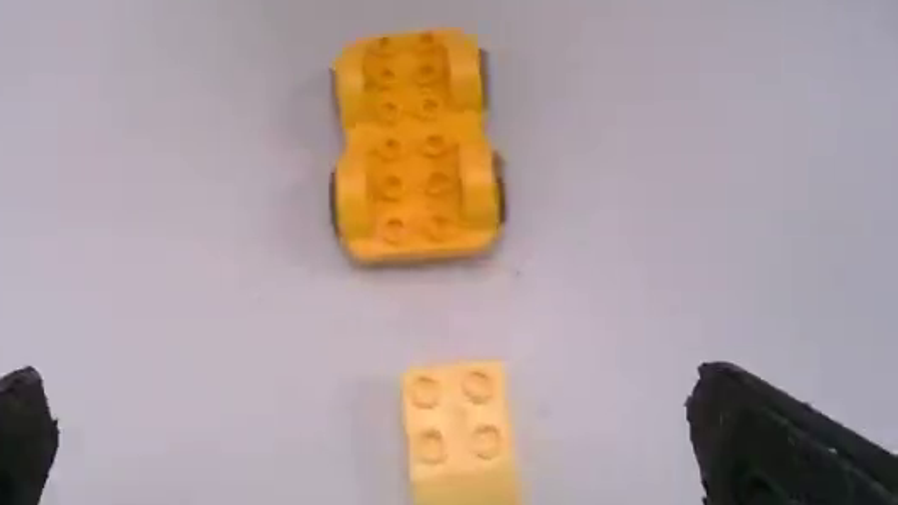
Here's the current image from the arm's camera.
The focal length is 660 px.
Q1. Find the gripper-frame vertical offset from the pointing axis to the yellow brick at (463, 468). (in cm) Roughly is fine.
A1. Down: 9 centimeters

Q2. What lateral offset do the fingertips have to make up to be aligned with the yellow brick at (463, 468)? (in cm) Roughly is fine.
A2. Right: 3 centimeters

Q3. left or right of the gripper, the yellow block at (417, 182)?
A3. Right

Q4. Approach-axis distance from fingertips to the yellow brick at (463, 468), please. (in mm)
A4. 63 millimeters

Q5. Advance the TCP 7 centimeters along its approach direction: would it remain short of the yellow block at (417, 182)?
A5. Yes

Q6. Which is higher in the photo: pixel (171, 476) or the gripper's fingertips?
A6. The gripper's fingertips

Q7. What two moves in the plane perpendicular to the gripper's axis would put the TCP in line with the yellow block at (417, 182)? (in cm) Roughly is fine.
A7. Right: 2 centimeters, down: 4 centimeters

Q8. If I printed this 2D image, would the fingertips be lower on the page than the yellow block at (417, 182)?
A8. Yes

